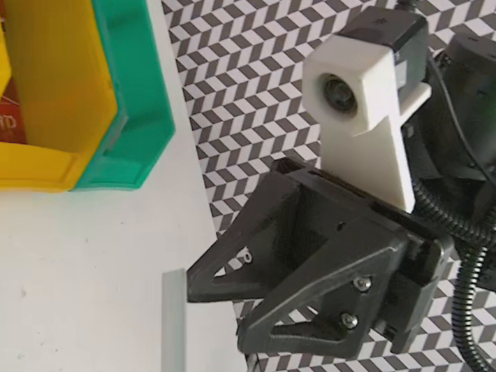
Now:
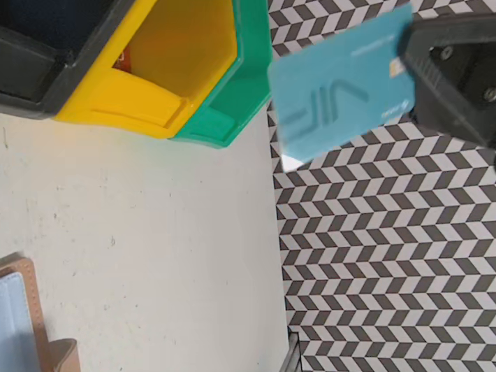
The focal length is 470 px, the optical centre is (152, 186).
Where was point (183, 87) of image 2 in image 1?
[70, 144]
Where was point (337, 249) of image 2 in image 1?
hidden
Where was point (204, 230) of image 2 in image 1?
[131, 267]
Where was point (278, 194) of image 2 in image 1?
[218, 220]
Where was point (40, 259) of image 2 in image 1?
out of view
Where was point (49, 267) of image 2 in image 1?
out of view
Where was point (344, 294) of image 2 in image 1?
hidden
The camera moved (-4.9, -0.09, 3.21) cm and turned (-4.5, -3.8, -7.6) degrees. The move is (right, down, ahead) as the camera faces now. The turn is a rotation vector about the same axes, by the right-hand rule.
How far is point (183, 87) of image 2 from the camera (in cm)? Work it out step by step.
Match in image 1: (70, 144)
Lens distortion: small, but non-square pixels can throw off triangulation
Estimated depth ~ 30.1 cm
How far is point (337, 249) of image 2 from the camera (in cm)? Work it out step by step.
Match in image 1: hidden, so can't triangulate
Estimated depth ~ 82.3 cm
